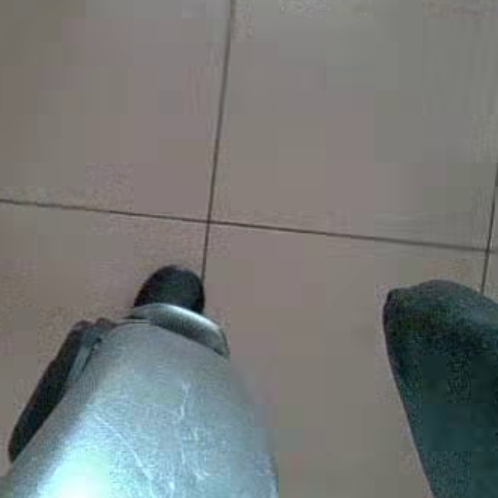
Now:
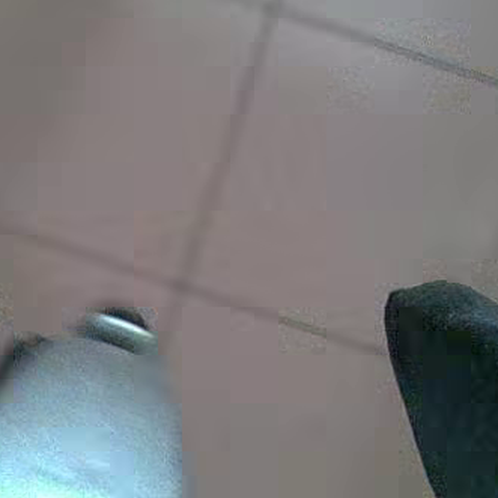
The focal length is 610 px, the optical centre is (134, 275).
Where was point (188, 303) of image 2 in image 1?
[215, 236]
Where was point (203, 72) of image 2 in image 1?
[183, 11]
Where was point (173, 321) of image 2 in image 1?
[204, 257]
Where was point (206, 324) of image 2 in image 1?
[237, 253]
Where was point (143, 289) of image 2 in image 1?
[168, 231]
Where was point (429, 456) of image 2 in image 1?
on the gripper
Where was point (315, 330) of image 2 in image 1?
[348, 238]
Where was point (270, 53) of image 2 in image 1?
out of view
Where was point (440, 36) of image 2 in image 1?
out of view
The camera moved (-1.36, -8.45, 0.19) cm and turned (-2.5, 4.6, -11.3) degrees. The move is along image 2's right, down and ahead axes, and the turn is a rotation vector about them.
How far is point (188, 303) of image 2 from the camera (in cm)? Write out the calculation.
Same point in image 1: (215, 236)
Lens distortion: small
Corrected for the turn = (215, 236) rotated by (2.5, -4.6, 11.3) degrees = (175, 222)
Shift in y = 222 - 303 = -81 px
Pixels from centre = 222 - 275 = -53 px
Depth = (focal length * move down - pixels from centre * move ahead) / shift = (610 * (-8.45) - (-53) * 0.19) / (-81) = (-5154.5 - (-10.07)) / (-81) = -5144.43 / (-81) = 63.5 cm
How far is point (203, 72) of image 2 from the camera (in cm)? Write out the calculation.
Same point in image 1: (183, 11)
Lens distortion: small
Corrected for the turn = (183, 11) rotated by (2.5, -4.6, 11.3) degrees = (189, -9)
Shift in y = -9 - 72 = -81 px
Pixels from centre = -9 - 275 = -284 px
Depth = (focal length * move down - pixels from centre * move ahead) / shift = (610 * (-8.45) - (-284) * 0.19) / (-81) = (-5154.5 - (-53.96)) / (-81) = -5100.54 / (-81) = 63.0 cm
